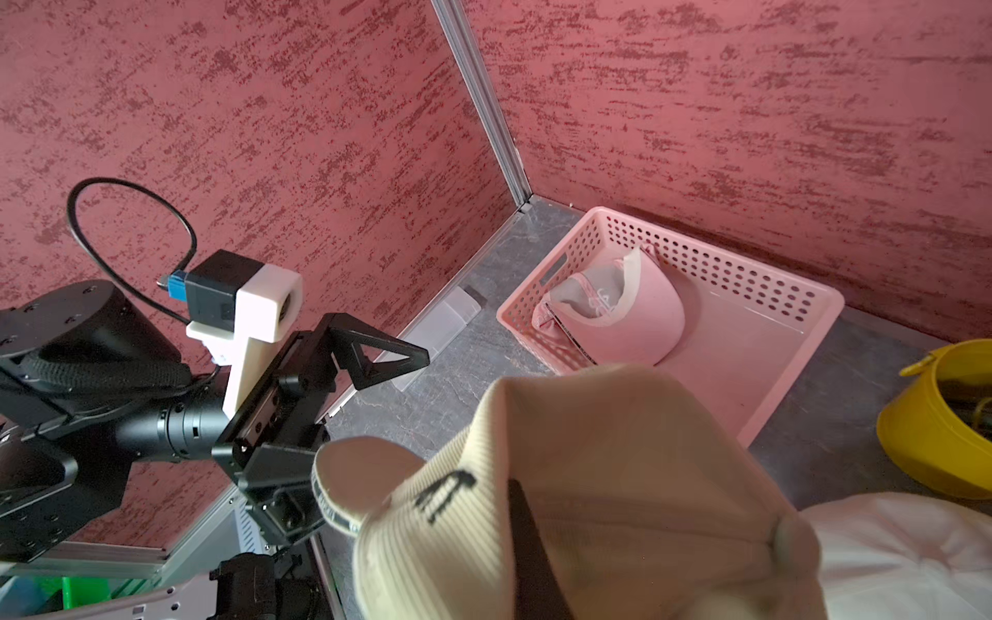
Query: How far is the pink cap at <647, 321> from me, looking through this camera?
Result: 50.5 centimetres.
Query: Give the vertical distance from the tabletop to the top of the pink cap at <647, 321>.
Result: 5.5 centimetres.
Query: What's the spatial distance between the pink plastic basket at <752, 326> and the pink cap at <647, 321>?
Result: 12.9 centimetres.
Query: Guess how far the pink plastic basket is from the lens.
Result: 46.3 centimetres.
